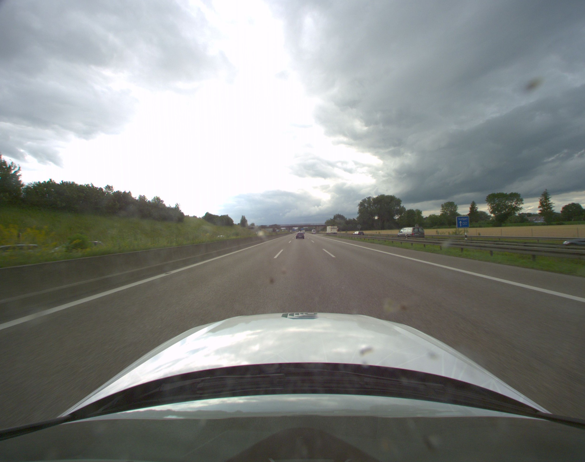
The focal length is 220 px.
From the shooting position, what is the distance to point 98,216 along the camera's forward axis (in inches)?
1765

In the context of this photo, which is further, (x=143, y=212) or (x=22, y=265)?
(x=143, y=212)

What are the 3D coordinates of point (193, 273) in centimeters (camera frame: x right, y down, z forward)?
(-397, 168, 845)

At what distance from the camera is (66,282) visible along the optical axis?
5.43 meters

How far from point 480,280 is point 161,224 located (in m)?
69.5

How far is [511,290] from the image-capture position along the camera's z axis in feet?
17.7

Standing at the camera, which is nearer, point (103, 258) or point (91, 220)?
point (103, 258)

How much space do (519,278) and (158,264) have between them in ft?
41.7

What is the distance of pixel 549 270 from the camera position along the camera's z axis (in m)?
7.75

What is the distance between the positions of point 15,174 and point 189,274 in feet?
160

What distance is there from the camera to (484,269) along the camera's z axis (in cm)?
838

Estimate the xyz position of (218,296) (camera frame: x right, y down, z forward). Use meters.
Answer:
(-1.91, 1.60, 5.35)

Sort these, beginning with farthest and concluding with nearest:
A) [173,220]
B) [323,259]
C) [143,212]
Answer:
[173,220]
[143,212]
[323,259]

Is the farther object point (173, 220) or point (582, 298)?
point (173, 220)

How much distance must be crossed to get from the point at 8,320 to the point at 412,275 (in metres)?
9.82

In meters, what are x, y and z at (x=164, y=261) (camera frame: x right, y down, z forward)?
(-5.67, 1.33, 9.40)

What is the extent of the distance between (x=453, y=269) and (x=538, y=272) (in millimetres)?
2566

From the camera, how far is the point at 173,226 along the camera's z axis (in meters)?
65.6

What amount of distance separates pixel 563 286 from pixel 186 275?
11309 millimetres

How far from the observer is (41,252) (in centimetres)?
739

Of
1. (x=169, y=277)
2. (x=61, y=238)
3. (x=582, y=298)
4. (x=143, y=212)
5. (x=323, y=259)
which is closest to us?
(x=582, y=298)

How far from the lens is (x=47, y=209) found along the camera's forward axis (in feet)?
118

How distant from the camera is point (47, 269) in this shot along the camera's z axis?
16.6ft
